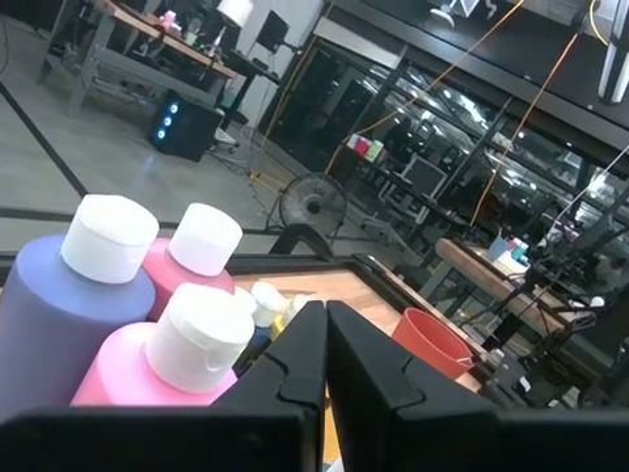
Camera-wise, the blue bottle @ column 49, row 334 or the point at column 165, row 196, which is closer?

the blue bottle @ column 49, row 334

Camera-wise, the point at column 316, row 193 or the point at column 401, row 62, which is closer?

the point at column 316, row 193

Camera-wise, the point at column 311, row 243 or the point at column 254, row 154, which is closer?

the point at column 311, row 243

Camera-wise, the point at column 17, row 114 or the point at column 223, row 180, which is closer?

the point at column 17, row 114

